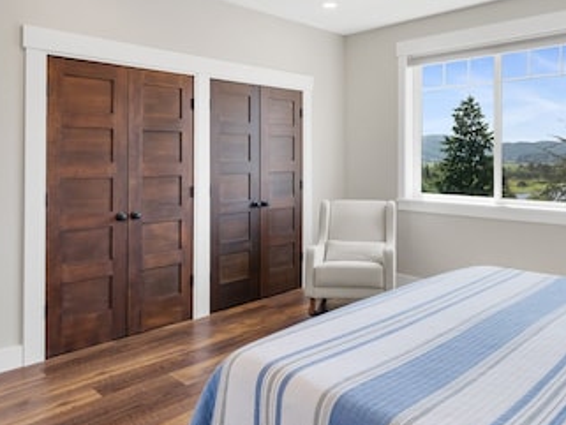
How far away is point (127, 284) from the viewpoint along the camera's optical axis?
3.72 metres

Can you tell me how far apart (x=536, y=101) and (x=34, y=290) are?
3.97m

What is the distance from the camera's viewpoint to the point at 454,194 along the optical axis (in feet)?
14.2

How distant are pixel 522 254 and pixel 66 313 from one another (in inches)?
135

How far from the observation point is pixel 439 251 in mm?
4349

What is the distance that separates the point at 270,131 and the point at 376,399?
134 inches

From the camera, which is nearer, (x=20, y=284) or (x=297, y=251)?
(x=20, y=284)

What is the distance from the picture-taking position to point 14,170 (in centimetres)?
319

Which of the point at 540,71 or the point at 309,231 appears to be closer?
the point at 540,71

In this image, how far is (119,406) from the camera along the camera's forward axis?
2780mm

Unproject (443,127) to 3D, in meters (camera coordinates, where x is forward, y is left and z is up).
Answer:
(4.32, -1.57, 0.83)

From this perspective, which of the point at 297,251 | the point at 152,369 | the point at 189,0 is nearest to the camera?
the point at 152,369

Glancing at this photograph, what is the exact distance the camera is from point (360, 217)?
4341 millimetres

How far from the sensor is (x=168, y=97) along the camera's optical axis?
3751mm

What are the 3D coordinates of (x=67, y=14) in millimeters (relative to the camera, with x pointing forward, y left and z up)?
(3243, 1438, 1361)

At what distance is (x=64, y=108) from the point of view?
130 inches

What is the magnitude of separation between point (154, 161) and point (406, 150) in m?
2.34

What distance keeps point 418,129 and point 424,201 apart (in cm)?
74

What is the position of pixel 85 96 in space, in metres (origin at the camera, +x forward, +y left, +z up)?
(3.37, 1.34, 0.83)

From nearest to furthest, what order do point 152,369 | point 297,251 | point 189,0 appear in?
point 152,369 → point 189,0 → point 297,251

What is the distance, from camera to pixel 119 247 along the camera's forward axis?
3643mm

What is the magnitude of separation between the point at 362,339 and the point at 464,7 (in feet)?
11.1

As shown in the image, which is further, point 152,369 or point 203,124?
point 203,124
